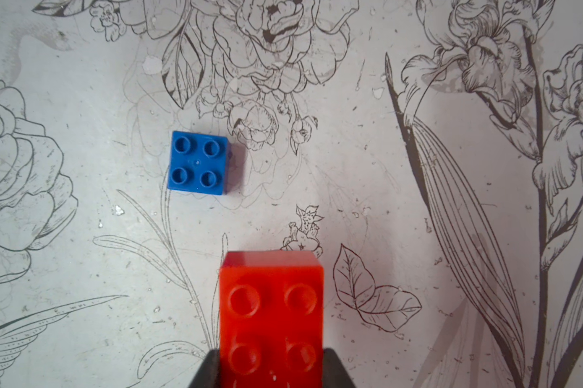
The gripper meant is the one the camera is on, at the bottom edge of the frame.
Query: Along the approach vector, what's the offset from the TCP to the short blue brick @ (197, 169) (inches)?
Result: 3.5 in.
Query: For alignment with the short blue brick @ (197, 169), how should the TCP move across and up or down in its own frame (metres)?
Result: 0.043 m left / 0.033 m up.
